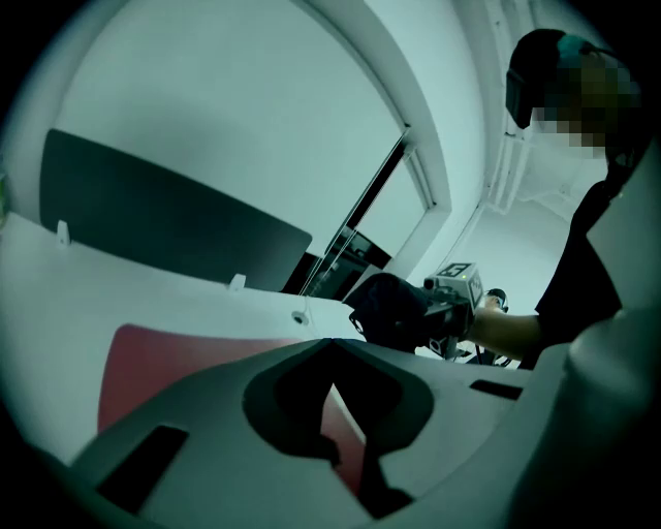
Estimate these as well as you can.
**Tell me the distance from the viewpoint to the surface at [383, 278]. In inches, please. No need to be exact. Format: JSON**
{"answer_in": 8}

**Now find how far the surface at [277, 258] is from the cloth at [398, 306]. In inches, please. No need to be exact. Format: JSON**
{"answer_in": 14}

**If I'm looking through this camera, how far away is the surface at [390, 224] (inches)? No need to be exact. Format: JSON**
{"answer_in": 40}

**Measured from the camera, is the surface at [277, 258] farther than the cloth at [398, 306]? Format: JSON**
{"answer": true}

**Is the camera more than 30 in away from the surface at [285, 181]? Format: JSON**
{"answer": false}

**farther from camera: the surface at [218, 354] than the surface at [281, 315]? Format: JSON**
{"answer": false}

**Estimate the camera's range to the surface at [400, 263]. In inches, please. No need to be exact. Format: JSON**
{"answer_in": 50}

